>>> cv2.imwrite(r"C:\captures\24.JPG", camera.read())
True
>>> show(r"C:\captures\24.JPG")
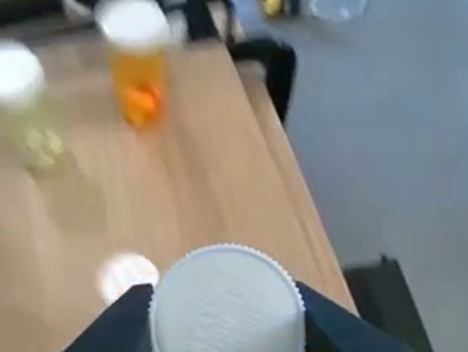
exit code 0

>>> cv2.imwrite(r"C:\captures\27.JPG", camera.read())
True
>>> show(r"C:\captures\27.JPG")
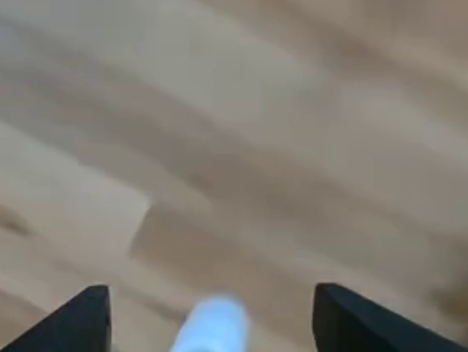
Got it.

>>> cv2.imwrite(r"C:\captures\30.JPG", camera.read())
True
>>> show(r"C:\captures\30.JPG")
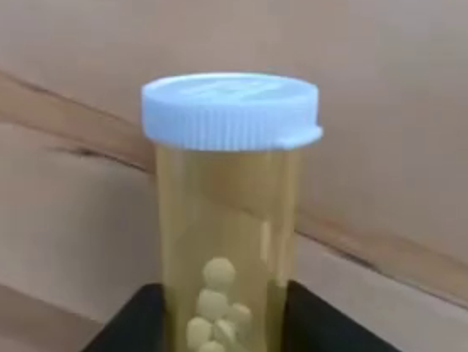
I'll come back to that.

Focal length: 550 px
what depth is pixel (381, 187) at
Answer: 11.5 centimetres.
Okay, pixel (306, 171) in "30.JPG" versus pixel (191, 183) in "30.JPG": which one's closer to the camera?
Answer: Pixel (191, 183) in "30.JPG".
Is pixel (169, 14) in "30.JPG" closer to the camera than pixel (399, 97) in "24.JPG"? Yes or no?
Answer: Yes.
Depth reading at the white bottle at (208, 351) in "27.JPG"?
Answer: 23.1 centimetres.
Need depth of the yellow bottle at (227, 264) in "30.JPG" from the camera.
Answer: 9.3 centimetres.
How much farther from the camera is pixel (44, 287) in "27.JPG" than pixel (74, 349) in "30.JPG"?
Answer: 18.3 centimetres.
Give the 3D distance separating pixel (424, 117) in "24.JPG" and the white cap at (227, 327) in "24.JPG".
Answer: 157.3 centimetres.
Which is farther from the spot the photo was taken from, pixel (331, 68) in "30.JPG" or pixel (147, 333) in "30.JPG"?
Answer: Pixel (331, 68) in "30.JPG".
